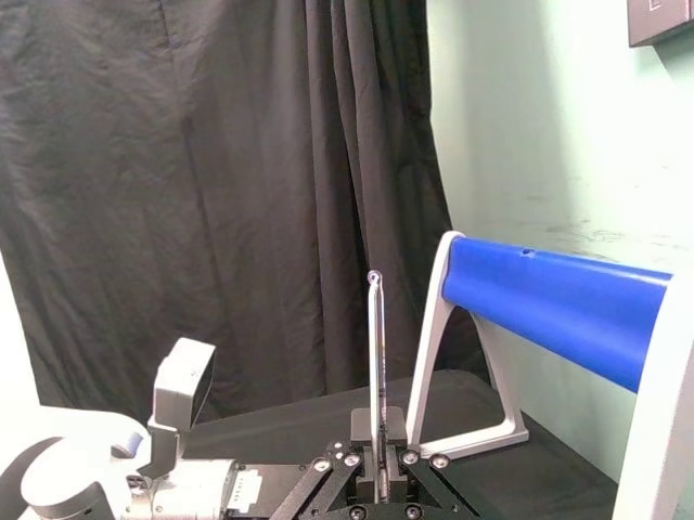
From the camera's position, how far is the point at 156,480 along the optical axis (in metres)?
0.317

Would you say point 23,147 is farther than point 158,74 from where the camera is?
Yes

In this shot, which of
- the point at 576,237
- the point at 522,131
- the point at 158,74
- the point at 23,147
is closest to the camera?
the point at 576,237

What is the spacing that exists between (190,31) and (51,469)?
112.1cm

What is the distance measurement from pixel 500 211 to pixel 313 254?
18.71 inches

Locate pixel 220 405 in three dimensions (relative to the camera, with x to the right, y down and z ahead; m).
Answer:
(-0.392, 0.418, 1.278)

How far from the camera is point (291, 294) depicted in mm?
1128

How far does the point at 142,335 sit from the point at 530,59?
1.246 m

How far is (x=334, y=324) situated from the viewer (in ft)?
3.336

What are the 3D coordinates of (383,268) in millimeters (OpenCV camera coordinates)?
(66, 3, 880)

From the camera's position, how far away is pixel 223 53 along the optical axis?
3.630 ft

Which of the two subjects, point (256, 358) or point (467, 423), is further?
point (256, 358)

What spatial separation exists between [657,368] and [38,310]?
1.571m

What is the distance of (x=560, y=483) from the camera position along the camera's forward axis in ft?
1.488

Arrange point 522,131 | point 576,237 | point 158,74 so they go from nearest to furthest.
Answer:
point 576,237, point 522,131, point 158,74

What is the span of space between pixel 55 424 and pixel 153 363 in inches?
39.28

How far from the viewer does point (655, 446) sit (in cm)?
21.7

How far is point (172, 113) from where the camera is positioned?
1151 mm

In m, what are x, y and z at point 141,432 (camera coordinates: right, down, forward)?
(-0.184, 0.146, 0.372)

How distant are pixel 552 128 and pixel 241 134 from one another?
75.5 cm

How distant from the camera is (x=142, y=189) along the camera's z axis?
119.9cm

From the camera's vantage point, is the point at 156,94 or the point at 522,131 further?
the point at 156,94

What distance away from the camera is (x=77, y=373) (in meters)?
1.331
